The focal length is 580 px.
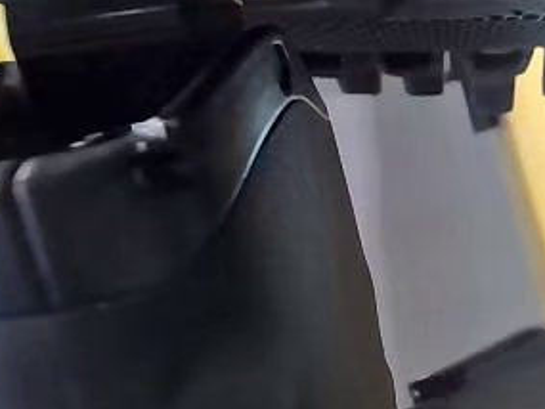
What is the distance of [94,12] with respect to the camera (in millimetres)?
66

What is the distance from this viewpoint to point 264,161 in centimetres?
6.3

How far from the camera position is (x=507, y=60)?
9.1cm

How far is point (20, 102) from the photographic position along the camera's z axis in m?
0.07

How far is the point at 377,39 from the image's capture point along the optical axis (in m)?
0.08

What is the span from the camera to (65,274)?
55mm

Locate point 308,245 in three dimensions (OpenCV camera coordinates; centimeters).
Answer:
(0.4, 0.5, 6.9)

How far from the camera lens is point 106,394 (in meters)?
0.06

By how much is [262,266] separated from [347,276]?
0.72 inches

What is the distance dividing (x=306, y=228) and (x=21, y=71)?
3.6 cm

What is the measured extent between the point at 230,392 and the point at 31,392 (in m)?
0.02

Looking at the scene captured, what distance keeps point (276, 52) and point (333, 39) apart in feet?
0.04

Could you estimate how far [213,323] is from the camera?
60 millimetres

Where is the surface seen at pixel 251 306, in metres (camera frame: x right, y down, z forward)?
(-0.002, 0.010, 0.062)

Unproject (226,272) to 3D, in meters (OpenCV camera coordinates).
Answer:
(-0.004, 0.007, 0.060)

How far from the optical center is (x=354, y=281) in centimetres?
8.0

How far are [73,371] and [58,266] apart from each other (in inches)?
0.41
